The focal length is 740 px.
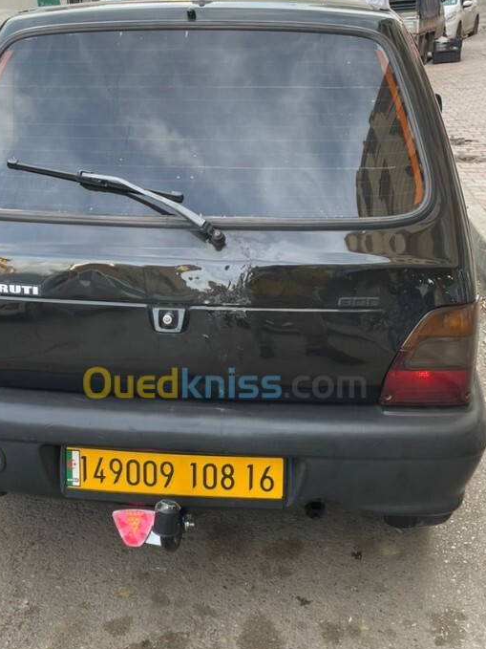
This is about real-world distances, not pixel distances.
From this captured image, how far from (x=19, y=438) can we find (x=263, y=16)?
148 cm

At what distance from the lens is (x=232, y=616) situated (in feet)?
7.83

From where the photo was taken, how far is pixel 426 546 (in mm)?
2737

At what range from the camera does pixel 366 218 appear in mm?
2141

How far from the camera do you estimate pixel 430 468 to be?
214cm

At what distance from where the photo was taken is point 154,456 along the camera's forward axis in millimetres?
2139

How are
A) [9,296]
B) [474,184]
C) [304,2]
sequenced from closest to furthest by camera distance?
[9,296] < [304,2] < [474,184]

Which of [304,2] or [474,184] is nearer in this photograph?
[304,2]

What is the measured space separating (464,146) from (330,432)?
7.84 metres

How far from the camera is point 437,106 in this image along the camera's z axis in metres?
2.55

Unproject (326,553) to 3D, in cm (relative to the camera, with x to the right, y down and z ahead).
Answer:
(31, 84, 269)

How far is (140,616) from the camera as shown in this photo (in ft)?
7.78

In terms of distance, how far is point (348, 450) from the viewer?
2097mm

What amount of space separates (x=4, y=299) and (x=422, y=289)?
119 cm

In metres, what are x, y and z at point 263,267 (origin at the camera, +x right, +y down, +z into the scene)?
(0.05, -0.16, 2.07)

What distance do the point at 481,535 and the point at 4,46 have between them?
242 centimetres

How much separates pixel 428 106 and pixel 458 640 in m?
1.67

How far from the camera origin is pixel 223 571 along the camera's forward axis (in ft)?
8.49

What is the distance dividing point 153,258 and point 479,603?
1.58m

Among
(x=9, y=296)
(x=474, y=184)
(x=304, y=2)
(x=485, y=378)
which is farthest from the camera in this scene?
(x=474, y=184)

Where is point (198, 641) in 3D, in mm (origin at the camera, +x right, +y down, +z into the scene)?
(-141, 1001, 2276)

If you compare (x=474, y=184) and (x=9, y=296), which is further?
(x=474, y=184)
